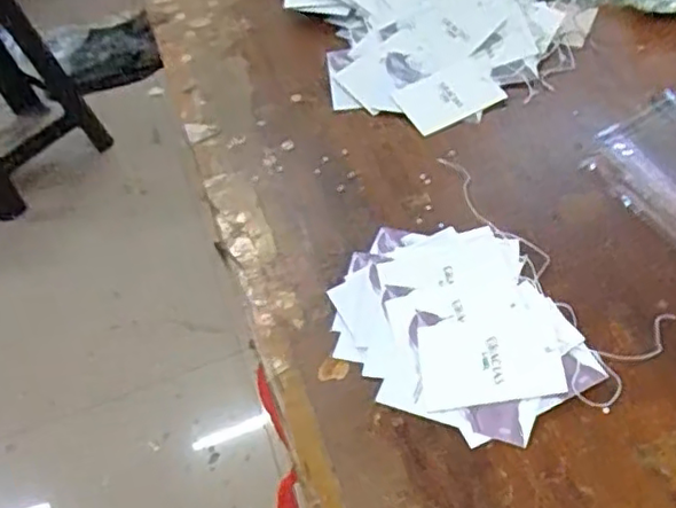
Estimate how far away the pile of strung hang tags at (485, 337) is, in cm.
49.4
